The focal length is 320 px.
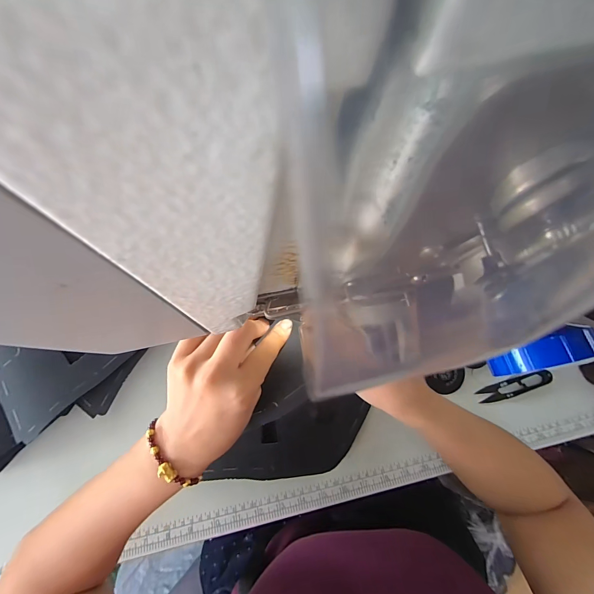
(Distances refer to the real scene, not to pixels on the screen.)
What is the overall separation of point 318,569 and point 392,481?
16.2cm

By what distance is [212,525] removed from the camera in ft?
1.197

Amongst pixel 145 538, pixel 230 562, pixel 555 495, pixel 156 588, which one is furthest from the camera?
pixel 156 588

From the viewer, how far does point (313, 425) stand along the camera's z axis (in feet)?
1.256

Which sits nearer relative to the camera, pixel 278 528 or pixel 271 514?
pixel 271 514

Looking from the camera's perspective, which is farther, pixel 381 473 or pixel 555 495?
pixel 381 473

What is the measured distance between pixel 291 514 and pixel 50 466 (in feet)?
1.051

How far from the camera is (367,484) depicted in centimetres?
38.0

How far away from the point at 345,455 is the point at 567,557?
0.680 ft

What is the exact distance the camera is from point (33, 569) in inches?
9.01

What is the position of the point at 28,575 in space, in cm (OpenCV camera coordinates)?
(-19.4, 20.1, 22.9)

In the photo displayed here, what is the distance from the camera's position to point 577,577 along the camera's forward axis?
0.228m

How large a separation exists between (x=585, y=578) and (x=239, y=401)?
0.278m

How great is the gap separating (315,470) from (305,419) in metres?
0.060

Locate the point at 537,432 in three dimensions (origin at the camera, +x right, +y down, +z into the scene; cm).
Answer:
(30.5, 17.2, 40.0)

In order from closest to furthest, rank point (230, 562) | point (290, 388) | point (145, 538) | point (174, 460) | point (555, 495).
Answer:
point (174, 460) < point (290, 388) < point (555, 495) < point (145, 538) < point (230, 562)

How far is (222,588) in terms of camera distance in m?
0.430

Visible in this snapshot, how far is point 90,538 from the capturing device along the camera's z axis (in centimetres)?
23.0

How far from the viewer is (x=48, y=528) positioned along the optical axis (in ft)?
0.793

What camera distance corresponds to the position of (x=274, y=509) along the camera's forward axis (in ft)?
1.213

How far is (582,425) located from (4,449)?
682 millimetres

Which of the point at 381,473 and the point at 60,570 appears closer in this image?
the point at 60,570

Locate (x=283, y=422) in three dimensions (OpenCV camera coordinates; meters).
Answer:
(-0.016, 0.149, 0.377)
